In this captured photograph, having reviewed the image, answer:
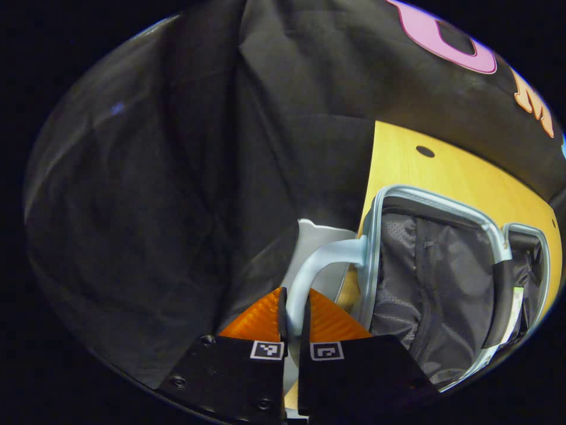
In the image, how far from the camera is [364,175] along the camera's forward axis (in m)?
0.609

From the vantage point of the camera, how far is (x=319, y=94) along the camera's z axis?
0.424 metres

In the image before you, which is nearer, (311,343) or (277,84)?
(311,343)

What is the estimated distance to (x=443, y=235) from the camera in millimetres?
178

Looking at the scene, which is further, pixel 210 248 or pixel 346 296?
pixel 210 248

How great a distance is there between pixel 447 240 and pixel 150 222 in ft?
1.649

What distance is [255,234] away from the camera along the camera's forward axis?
639 mm

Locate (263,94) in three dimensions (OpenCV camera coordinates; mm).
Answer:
(-61, -373, 431)

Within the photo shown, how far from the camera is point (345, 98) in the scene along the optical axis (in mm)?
414

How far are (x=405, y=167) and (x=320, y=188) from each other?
0.439m

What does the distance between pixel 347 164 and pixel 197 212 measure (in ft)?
1.641

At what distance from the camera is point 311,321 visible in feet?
0.278

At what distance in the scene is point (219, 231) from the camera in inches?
20.48

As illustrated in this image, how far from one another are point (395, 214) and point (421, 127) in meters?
0.430

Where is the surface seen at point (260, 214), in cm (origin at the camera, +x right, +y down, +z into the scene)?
(-7.5, 0.8, 61.4)

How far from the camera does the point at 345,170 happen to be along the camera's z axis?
24.55 inches

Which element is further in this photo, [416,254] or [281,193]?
[281,193]

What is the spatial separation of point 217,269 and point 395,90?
77.7 centimetres

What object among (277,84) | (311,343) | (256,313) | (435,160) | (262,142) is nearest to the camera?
(311,343)

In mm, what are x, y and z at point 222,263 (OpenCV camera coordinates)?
(-192, 180, 552)

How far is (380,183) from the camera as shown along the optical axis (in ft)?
0.944

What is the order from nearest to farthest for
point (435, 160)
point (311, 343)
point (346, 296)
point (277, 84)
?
point (311, 343)
point (346, 296)
point (435, 160)
point (277, 84)

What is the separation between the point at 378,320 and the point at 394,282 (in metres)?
0.049
